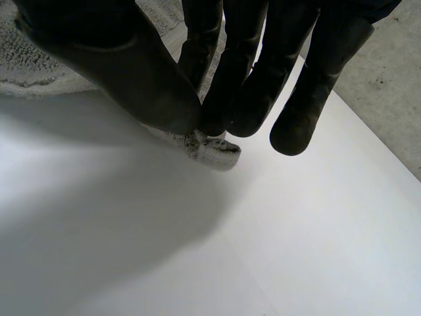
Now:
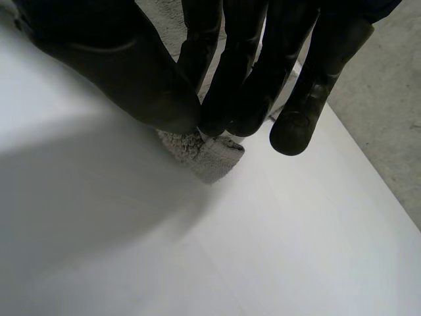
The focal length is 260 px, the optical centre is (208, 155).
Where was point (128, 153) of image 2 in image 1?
[199, 217]
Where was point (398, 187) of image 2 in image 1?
out of view
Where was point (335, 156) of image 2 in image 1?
[388, 187]
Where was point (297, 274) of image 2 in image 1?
out of view
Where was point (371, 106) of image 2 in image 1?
[419, 128]
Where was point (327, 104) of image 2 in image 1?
[369, 129]
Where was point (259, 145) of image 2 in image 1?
[314, 187]
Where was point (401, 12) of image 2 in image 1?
out of view
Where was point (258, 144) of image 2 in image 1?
[313, 186]
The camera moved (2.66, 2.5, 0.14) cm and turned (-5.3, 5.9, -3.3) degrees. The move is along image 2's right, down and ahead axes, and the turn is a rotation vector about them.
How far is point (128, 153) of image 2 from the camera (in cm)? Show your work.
Match in image 1: (199, 217)
Lens distortion: small
Corrected for the turn = (199, 217) rotated by (5.3, -5.9, 3.3) degrees = (170, 191)
Shift in x = 170 - 128 = 42 px
Pixels from centre = 170 - 208 = -38 px
Depth = (focal length * move right - pixels from centre * move ahead) / shift = (260 * 2.66 - (-38) * 0.14) / 42 = (691.6 - (-5.32)) / 42 = 696.92 / 42 = 16.6 cm
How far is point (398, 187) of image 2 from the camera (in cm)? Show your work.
Match in image 1: out of view, so can't triangulate
Depth by eye ~ 56.9 cm
